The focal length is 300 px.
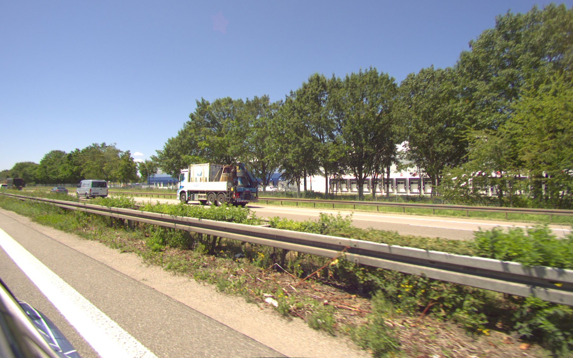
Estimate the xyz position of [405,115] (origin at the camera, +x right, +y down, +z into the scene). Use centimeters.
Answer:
(1399, -695, 3374)

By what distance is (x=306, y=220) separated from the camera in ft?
47.2

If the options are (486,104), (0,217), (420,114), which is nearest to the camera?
(0,217)

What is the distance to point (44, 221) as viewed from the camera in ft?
37.9

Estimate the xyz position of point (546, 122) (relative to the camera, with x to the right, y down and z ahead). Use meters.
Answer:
(19.16, -3.88, 21.55)

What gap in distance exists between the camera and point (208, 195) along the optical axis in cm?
2581

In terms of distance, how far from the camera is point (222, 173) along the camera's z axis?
24716 mm

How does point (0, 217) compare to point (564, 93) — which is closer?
point (0, 217)

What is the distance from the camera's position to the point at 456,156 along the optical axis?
45081 millimetres

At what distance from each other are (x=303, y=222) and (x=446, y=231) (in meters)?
5.70

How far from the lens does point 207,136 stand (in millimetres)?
68815

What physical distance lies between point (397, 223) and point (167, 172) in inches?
2740

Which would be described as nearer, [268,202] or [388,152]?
[268,202]

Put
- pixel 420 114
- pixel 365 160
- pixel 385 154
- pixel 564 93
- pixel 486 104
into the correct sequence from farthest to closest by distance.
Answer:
pixel 385 154, pixel 365 160, pixel 420 114, pixel 486 104, pixel 564 93

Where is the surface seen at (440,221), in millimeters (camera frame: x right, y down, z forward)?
(8280, 2207, 15560)

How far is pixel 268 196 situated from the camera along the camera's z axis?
2309cm

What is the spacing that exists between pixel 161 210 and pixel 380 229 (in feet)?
24.8

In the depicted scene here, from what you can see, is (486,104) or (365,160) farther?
(365,160)

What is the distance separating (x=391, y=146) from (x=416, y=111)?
36.2 feet

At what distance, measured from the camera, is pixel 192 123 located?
61.3 metres

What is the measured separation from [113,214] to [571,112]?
30467mm

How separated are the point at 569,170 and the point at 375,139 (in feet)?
90.5

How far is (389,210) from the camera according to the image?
2411cm
